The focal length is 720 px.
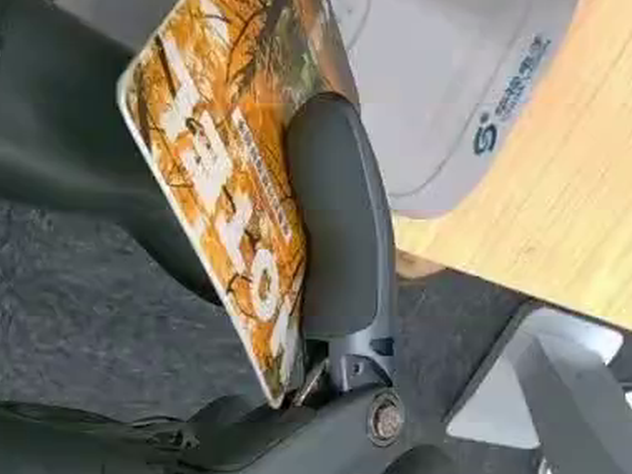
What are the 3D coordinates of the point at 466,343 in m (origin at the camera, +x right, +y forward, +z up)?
(0.280, 1.325, -0.198)

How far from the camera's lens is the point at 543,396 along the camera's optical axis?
130.0cm

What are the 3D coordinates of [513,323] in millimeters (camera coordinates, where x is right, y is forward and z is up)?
(369, 1334, -163)

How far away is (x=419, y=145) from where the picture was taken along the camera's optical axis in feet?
0.68

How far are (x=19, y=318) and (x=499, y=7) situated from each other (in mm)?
979

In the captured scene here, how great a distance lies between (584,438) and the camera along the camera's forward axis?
1197 mm

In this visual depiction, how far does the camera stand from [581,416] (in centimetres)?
122.0

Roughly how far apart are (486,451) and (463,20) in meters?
1.45

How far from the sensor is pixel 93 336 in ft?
3.57

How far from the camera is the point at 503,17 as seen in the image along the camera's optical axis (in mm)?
196

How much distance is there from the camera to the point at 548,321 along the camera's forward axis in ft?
4.44

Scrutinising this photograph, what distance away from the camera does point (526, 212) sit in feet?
0.87

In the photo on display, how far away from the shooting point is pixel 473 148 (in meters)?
0.21

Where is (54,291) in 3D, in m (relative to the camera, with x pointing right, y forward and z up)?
(-0.371, 1.027, -0.079)

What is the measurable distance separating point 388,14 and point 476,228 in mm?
101
